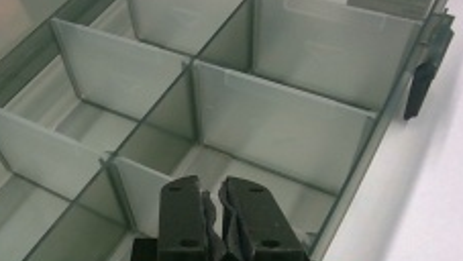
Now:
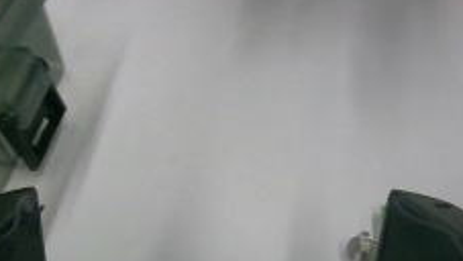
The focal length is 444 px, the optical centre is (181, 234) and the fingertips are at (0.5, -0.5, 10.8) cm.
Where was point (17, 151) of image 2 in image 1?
[410, 99]
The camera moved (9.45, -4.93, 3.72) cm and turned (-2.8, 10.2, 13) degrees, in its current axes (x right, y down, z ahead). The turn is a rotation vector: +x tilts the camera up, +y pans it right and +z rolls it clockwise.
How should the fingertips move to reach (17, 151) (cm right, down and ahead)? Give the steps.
Same point in image 1: (410, 99)
Lens distortion: small
Without the rotation = (410, 99) rotated by (2.8, -10.2, -13) degrees = (285, 47)
Shift in x = 285 - 17 = 268 px
Pixels from centre = 285 - 181 = 104 px
Depth = (focal length × move right - pixels from centre × move ahead) / shift = (444 × 9.45 - 104 × 3.72) / 268 = (4195.8 - 386.88) / 268 = 3808.92 / 268 = 14.2 cm
Right of the camera = (x - centre x) × depth / focal length = (17 - 181) × 14.2 / 444 = -5.2 cm
Down from the camera = (y - centre y) × depth / focal length = (151 - 234) × 14.2 / 444 = -2.7 cm
From the fingertips = (right, down, depth) - fingertips = (-5.2, -2.7, 14.2) - (0.5, -0.5, 10.8) = (-5.7, -2.2, 3.4) cm
Is that point where the fingertips would close? no
